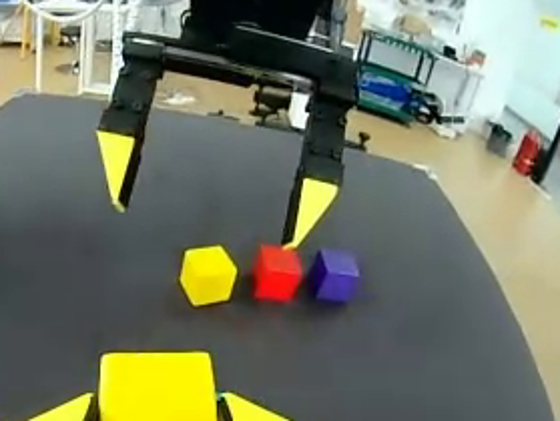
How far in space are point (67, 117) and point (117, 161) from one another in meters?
0.395

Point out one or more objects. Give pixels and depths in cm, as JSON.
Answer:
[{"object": "bright yellow cube", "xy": [159, 417], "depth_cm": 9.3}]

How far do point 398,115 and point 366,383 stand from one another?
3.954 meters

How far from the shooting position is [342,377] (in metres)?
0.282

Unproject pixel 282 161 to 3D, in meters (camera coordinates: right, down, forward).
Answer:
(0.004, -0.064, 0.551)

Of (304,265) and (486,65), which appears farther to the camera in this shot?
(486,65)

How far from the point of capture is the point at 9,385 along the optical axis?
0.644 ft

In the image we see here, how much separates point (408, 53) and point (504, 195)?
170.3cm

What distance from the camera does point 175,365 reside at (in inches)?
4.21

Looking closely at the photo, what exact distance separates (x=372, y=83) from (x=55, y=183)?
3.901m

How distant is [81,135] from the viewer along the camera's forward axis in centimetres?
48.2

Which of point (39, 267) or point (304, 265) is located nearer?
point (39, 267)

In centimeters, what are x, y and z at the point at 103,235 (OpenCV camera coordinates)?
(-14.9, 2.0, 33.8)

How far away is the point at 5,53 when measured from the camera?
11.075 feet

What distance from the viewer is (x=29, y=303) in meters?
0.253

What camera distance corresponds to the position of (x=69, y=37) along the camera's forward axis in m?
3.522

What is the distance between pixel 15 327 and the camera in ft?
0.761

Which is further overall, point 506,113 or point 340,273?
point 506,113
